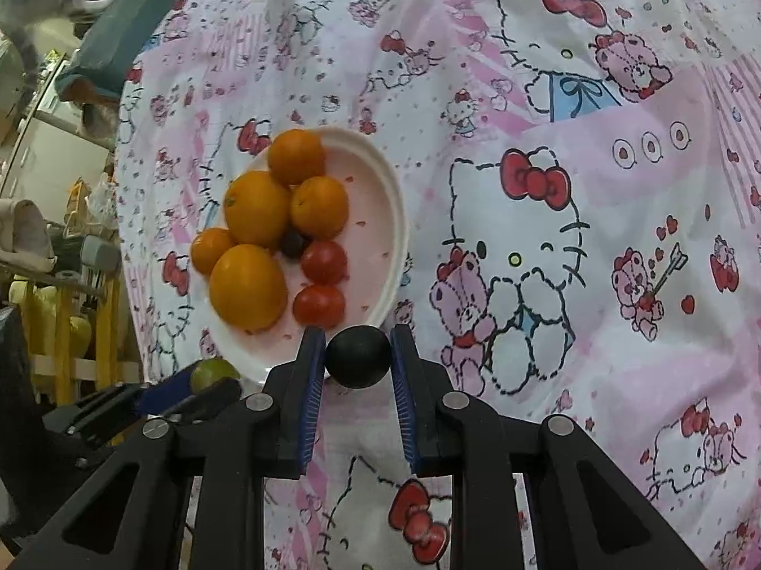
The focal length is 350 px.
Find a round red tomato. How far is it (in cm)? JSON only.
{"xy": [316, 304], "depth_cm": 22.0}
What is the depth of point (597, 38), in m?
0.165
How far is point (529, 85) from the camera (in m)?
0.191
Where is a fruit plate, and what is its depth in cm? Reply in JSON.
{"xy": [372, 238], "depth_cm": 23.8}
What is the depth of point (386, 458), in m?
0.191
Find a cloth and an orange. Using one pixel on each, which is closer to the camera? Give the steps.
Cloth: at (583, 67), depth ~ 17.2 cm
Orange: at (247, 286), depth ~ 23.4 cm
Comparison: 17.2 < 23.4
Answer: cloth
